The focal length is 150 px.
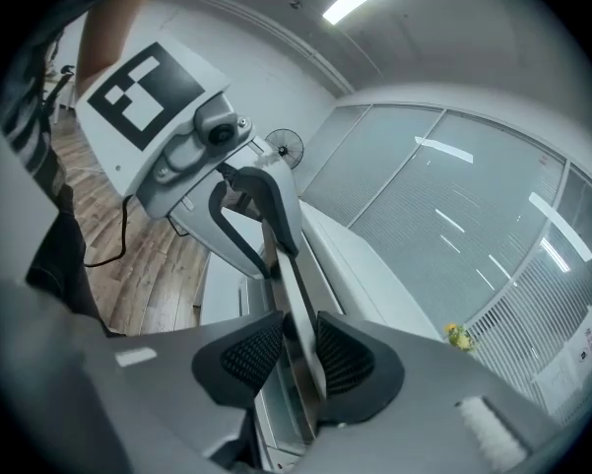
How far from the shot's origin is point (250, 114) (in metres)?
2.323

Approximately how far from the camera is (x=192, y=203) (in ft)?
0.318

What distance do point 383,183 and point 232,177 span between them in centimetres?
137.7

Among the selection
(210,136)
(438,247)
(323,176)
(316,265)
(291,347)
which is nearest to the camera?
(210,136)

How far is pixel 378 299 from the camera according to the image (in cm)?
14.3

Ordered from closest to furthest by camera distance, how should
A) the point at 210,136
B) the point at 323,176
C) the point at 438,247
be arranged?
1. the point at 210,136
2. the point at 438,247
3. the point at 323,176

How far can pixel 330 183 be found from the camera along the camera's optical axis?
5.748ft

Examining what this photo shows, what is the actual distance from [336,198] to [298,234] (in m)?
1.566

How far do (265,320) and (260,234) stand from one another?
0.557 meters

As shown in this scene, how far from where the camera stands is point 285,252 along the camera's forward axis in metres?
0.141

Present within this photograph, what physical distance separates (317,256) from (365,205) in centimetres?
126.4

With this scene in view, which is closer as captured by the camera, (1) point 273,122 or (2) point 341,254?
(2) point 341,254

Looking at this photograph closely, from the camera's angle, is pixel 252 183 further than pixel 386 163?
No

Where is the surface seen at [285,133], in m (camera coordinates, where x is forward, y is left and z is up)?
(2.584, 0.222, 2.030)

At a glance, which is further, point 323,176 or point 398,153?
point 323,176

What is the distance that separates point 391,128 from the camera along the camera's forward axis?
1.214 m

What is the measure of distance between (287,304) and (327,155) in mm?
2347

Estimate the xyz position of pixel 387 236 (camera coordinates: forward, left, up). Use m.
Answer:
(0.997, -0.680, 0.009)

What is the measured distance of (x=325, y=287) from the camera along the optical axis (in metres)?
0.140

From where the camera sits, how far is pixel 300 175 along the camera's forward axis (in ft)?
8.130

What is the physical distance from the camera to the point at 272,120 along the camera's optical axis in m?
2.455

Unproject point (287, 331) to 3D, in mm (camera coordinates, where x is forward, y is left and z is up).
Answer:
(105, 7, -74)

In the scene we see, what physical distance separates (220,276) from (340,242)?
0.315 meters
